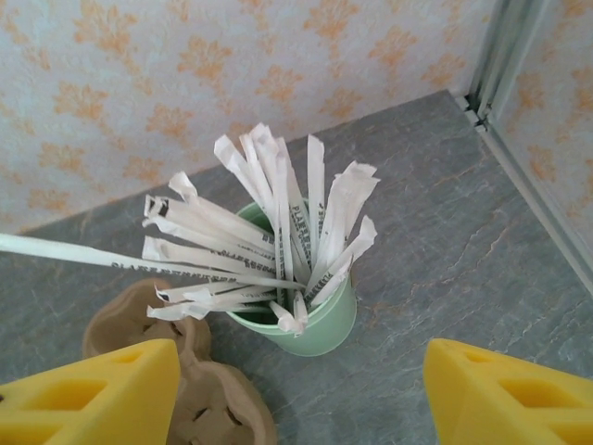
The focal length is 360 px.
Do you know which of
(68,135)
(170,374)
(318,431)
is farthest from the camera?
(68,135)

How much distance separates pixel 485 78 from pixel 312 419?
0.469 meters

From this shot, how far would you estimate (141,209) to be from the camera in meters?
0.512

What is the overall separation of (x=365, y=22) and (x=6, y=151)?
439mm

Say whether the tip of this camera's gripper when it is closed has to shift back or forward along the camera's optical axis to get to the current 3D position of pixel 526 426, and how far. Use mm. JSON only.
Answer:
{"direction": "back", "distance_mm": 38}

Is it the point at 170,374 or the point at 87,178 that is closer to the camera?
the point at 170,374

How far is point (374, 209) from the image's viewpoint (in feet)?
1.462

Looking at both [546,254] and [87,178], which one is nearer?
[546,254]

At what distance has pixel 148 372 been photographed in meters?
0.077

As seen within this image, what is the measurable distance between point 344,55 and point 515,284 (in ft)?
1.043

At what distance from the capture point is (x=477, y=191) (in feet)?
1.421

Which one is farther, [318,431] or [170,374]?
[318,431]

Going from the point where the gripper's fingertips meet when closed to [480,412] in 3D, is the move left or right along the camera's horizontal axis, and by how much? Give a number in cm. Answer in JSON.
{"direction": "right", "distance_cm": 3.3}

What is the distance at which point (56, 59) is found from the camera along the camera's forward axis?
348mm

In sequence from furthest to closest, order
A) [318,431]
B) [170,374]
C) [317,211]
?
1. [318,431]
2. [317,211]
3. [170,374]

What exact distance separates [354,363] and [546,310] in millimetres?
201

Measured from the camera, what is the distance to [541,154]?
459 millimetres

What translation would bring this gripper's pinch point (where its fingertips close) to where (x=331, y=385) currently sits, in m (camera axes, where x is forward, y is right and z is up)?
(0.272, 0.031, -0.133)

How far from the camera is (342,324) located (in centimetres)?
33.7

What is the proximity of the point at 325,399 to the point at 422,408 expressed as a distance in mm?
93

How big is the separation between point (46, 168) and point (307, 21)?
367mm

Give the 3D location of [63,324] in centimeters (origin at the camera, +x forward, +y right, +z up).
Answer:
(45.0, -29.7, -13.2)

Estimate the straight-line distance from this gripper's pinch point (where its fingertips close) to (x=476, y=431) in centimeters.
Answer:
4.2

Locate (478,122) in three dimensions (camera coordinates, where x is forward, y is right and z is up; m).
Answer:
(0.508, 0.252, 0.136)

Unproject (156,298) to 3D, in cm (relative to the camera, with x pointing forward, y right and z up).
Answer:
(36.7, -14.7, -8.0)

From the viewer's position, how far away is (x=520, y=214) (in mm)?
410

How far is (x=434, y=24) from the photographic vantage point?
1.374ft
